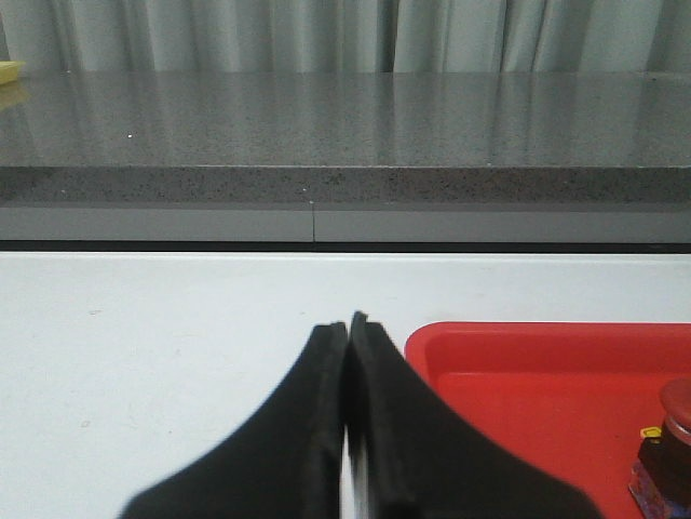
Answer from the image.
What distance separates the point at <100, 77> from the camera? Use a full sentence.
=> The z-distance from the camera to the point at <100, 77> is 104.6 cm.
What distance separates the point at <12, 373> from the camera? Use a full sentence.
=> The z-distance from the camera to the point at <12, 373> is 39.9 cm.
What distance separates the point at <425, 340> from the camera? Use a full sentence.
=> The z-distance from the camera to the point at <425, 340> is 37.9 cm.
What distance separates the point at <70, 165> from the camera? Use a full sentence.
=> The z-distance from the camera to the point at <70, 165> is 54.0 cm.
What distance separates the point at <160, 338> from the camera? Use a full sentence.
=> The z-distance from the camera to the point at <160, 338> is 43.7 cm.
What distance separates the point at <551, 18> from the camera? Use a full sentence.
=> The z-distance from the camera to the point at <551, 18> is 102.6 cm.
